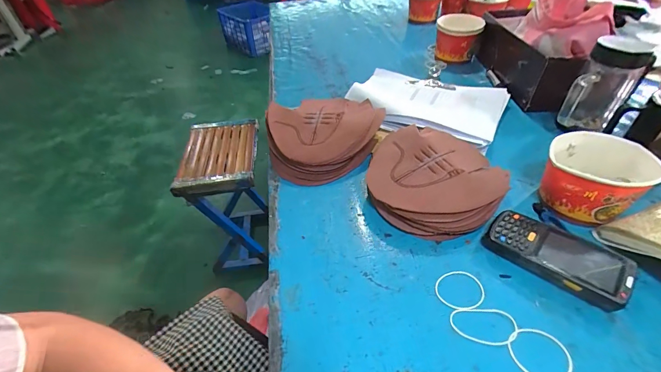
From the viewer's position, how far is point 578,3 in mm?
678

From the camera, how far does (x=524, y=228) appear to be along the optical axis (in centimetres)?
41.3

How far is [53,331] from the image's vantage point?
30.1 cm

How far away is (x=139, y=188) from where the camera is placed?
1.64m

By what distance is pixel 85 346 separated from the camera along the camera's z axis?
0.999ft

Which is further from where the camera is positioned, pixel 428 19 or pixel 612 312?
pixel 428 19

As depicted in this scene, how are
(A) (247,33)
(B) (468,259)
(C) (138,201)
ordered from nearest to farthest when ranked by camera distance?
(B) (468,259)
(C) (138,201)
(A) (247,33)

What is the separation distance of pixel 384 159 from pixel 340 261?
0.18 m

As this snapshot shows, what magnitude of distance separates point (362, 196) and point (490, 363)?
26.7 cm

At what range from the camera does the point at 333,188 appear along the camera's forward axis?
1.738 feet

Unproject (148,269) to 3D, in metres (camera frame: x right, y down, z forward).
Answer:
(-0.739, 0.338, 1.314)

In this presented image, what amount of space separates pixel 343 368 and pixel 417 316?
0.10 m

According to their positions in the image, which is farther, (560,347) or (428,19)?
(428,19)

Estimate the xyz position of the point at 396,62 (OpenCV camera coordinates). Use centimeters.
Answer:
(21.6, -40.2, 105.4)

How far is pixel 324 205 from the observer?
0.50m

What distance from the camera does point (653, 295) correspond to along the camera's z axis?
36.4 centimetres

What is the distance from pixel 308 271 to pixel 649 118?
55.9cm

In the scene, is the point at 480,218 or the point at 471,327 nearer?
the point at 471,327

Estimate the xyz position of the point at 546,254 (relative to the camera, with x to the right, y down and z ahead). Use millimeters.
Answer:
(260, 82, 389)

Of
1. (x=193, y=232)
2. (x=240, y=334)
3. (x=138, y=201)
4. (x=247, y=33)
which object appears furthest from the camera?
(x=247, y=33)

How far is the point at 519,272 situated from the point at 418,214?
0.454 feet

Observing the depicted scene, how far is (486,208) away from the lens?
1.418 feet

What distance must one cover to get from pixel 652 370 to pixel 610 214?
0.19 meters
